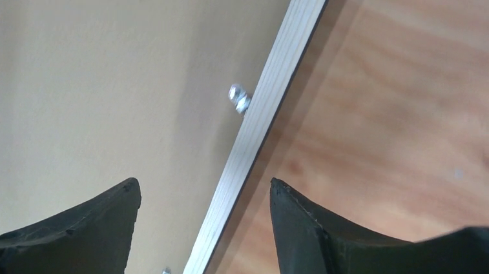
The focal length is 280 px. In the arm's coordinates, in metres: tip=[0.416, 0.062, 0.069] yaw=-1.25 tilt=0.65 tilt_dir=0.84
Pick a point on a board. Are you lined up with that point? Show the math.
Board: pixel (103, 97)
Spot straight below the gripper: (227, 159)
Error right in the image: about -0.104 m
Error up in the image: about 0.038 m
Image right, in the arm's axes = (cos(yaw), sin(yaw)) = (cos(-1.25), sin(-1.25)) = (0.315, -0.949)
Image up, in the arm's axes = (-sin(yaw), cos(yaw)) = (0.949, 0.315)
Move = error right * image right + error up * image up = -0.104 * (0.315, -0.949) + 0.038 * (0.949, 0.315) = (0.003, 0.111) m
New position = tip + move = (0.416, 0.062) + (0.003, 0.111) = (0.419, 0.173) m
Distance to move = sqrt(0.003^2 + 0.111^2) = 0.111 m
Lined up (within 0.02 m)? 0.111 >= 0.02, so no
